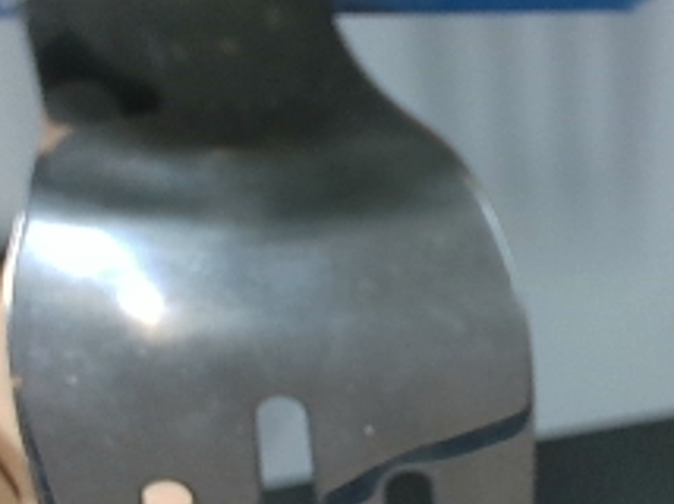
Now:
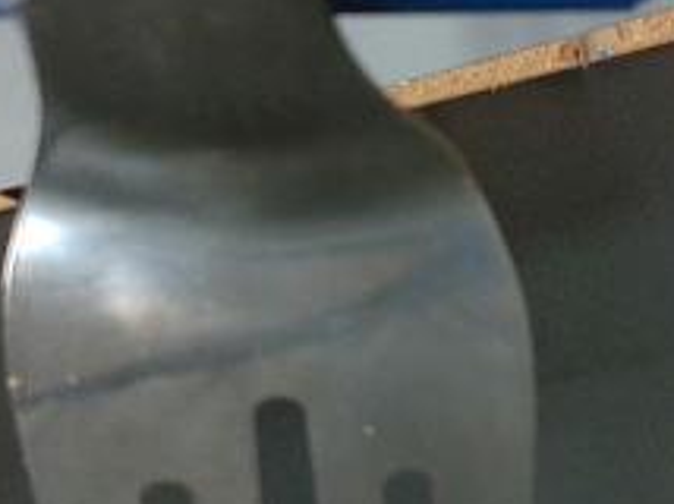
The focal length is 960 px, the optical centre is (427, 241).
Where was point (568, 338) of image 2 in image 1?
[640, 483]
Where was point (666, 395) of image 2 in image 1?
out of view
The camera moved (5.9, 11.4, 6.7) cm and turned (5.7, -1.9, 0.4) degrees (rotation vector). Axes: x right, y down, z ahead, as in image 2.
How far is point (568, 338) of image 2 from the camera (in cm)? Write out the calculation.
Match in image 1: (640, 483)
Lens distortion: small
Corrected for the turn = (640, 483) rotated by (-5.7, 1.9, -0.4) degrees = (683, 588)
Shift in y = 588 - 338 = 250 px
Pixels from centre = 588 - 241 = 347 px
Depth = (focal length * move down - pixels from centre * move ahead) / shift = (960 * 11.4 - 347 * 6.7) / 250 = (10944 - 2324.9) / 250 = 8619.1 / 250 = 34.5 cm
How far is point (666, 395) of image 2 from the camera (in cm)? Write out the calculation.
Match in image 1: out of view, so can't triangulate
Depth by eye: about 31.4 cm
